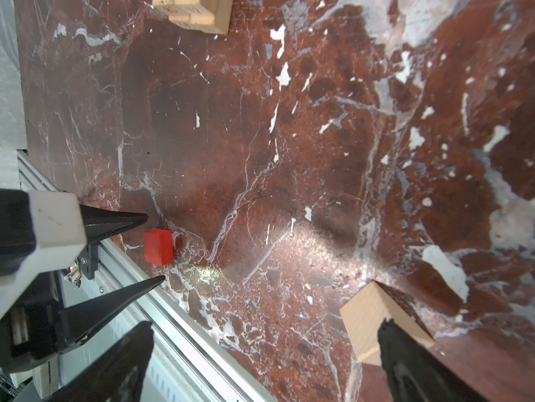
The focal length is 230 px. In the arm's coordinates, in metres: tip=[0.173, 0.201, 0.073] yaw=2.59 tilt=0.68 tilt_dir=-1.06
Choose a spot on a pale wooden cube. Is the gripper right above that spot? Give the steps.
Pale wooden cube: at (367, 313)
Going straight down, the gripper lands at: (318, 271)
Offset right in the picture ≈ 0.032 m
Offset up in the picture ≈ -0.011 m
Picture right, in the arm's axes = (cos(yaw), sin(yaw)) = (cos(2.59), sin(2.59)) = (-0.852, 0.524)
Picture up, in the arm's axes = (-sin(yaw), cos(yaw)) = (-0.524, -0.852)
Move = offset right × picture right + offset up × picture up = 0.032 × (-0.852, 0.524) + (-0.011) × (-0.524, -0.852) = (-0.021, 0.026) m
New position = tip + move = (0.173, 0.201) + (-0.021, 0.026) = (0.152, 0.227) m
Distance to move = √((-0.021)² + 0.026²) = 0.033 m
Lined up (within 0.02 m)? 0.033 ≥ 0.02, so no
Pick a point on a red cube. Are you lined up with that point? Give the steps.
Red cube: at (158, 246)
Going straight down, the gripper lands at: (318, 271)
Offset right in the picture ≈ -0.158 m
Offset up in the picture ≈ -0.010 m (measured parallel to the ground, though from here the point appears above the landing spot)
Picture right, in the arm's axes = (cos(yaw), sin(yaw)) = (cos(2.59), sin(2.59)) = (-0.852, 0.524)
Picture up, in the arm's axes = (-sin(yaw), cos(yaw)) = (-0.524, -0.852)
Move = offset right × picture right + offset up × picture up = -0.158 × (-0.852, 0.524) + (-0.010) × (-0.524, -0.852) = (0.140, -0.074) m
New position = tip + move = (0.173, 0.201) + (0.140, -0.074) = (0.313, 0.127) m
Distance to move = √(0.140² + (-0.074)²) = 0.158 m
Lined up (within 0.02 m)? 0.158 ≥ 0.02, so no
